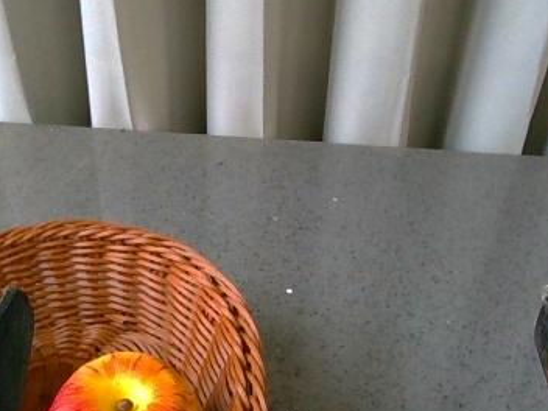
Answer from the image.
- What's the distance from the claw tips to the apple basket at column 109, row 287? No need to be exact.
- 326 mm.
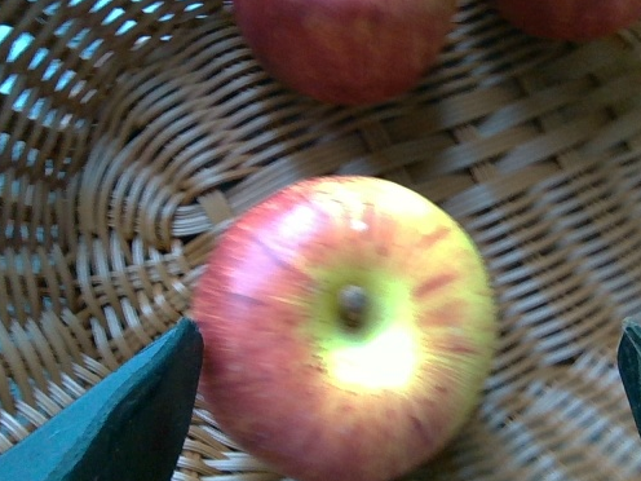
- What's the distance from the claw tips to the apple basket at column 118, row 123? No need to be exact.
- 132 mm.
